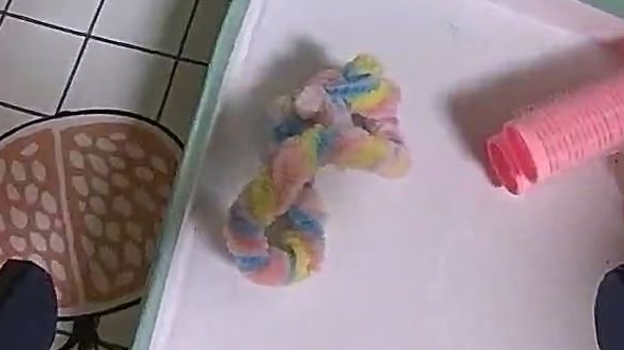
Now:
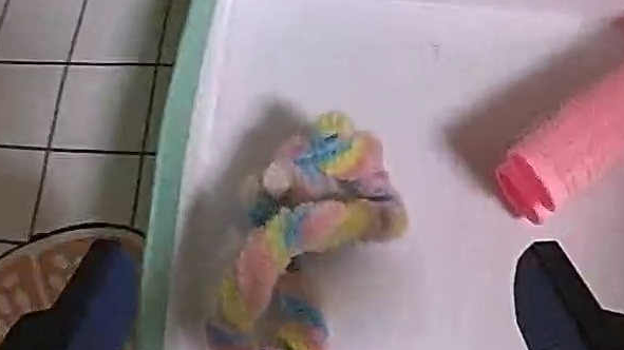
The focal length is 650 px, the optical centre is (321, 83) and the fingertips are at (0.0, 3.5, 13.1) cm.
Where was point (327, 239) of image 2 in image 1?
[346, 161]
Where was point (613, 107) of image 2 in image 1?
[596, 111]
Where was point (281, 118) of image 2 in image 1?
[310, 54]
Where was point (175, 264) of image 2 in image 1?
[202, 160]
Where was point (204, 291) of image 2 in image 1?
[219, 192]
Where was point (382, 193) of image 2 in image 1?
[393, 136]
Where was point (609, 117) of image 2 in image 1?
[592, 119]
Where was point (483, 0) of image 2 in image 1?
out of view
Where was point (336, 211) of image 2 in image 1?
[361, 138]
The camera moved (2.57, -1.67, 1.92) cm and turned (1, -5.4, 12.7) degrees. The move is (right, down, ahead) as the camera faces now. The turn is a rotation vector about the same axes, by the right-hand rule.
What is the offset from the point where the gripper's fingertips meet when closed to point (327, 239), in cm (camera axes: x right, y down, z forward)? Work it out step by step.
In image 1: (346, 161)
Lens distortion: small
Without the rotation = (346, 161) rotated by (-1, 5.4, -12.7) degrees = (425, 159)
Disparity in x = 425 - 327 = 98 px
Pixels from centre = 425 - 321 = 104 px
Depth = (focal length * move right - pixels from centre * move ahead) / disparity = (650 * 2.57 - 104 * 1.92) / 98 = (1670.5 - 199.68) / 98 = 1470.82 / 98 = 15.0 cm
Right of the camera = (x - centre x) * depth / focal length = (327 - 321) * 15.0 / 650 = 0.1 cm
Down from the camera = (y - centre y) * depth / focal length = (239 - 83) * 15.0 / 650 = 3.6 cm
Offset = (right, down, depth) - fingertips = (0.1, 3.6, 15.0) - (0.0, 3.5, 13.1) = (0.1, 0.1, 1.9) cm
Between the fingers? no
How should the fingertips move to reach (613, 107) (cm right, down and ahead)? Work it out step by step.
In image 1: (596, 111)
Lens distortion: large, but it mostly cancels out here
Without the rotation = (596, 111) rotated by (-1, 5.4, -12.7) degrees = (672, 53)
Disparity in x = 672 - 613 = 59 px
Pixels from centre = 672 - 321 = 351 px
Depth = (focal length * move right - pixels from centre * move ahead) / disparity = (650 * 2.57 - 351 * 1.92) / 59 = (1670.5 - 673.92) / 59 = 996.58 / 59 = 16.9 cm
Right of the camera: about 8.2 cm
Down from the camera: about 0.7 cm
Offset = (right, down, depth) - fingertips = (8.2, 0.7, 16.9) - (0.0, 3.5, 13.1) = (8.2, -2.8, 3.8) cm
Between the fingers? no
